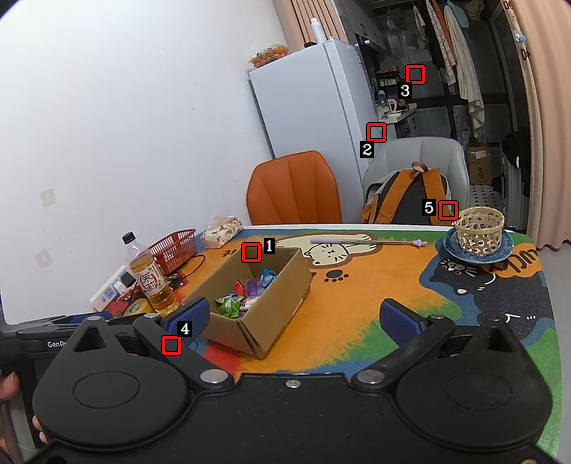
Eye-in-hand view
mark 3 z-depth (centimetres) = 257.9
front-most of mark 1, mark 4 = mark 4
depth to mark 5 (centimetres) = 76.6
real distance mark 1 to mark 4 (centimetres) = 51.1
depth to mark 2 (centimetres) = 144.7
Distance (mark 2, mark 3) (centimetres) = 203.0
